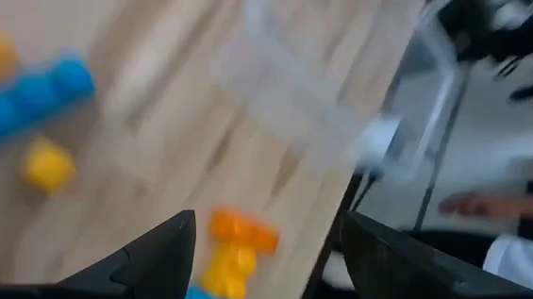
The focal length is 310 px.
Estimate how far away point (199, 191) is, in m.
0.363
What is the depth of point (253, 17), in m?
0.393
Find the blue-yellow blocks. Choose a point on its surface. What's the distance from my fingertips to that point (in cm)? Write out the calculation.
Where the fingertips would meet: pixel (271, 225), depth ≈ 11.0 cm
Blue-yellow blocks: pixel (6, 94), depth ≈ 23.3 cm
Forward = object depth - fingertip depth = 23.3 - 11.0 = 12.3 cm
Right of the fingertips ≈ -19.3 cm
Down from the fingertips ≈ -7.9 cm
Distance = √(forward² + right² + down²) = √(12.3² + (-19.3)² + (-7.9)²) = 24.2 cm
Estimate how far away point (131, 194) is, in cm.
32.7
